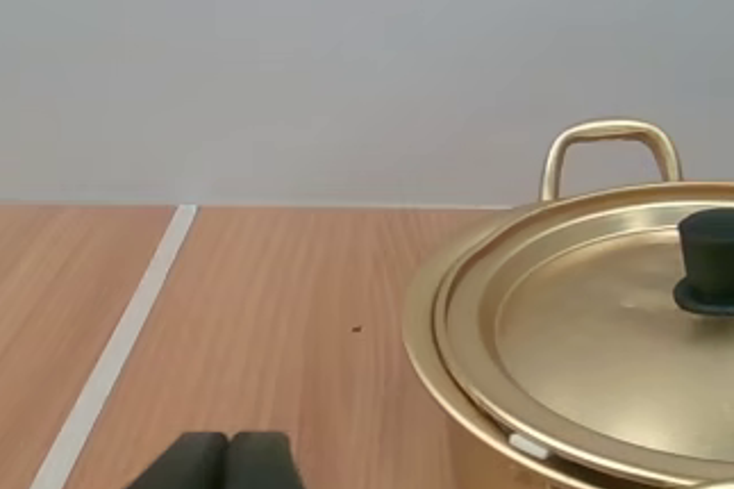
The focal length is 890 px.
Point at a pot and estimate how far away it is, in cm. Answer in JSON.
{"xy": [682, 449], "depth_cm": 21.6}
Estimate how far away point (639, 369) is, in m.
0.242
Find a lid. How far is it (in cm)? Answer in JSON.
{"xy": [678, 330], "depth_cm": 25.1}
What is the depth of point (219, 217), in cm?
49.2
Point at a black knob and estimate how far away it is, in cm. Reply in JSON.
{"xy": [723, 283], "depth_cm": 25.1}
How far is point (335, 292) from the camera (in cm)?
42.0
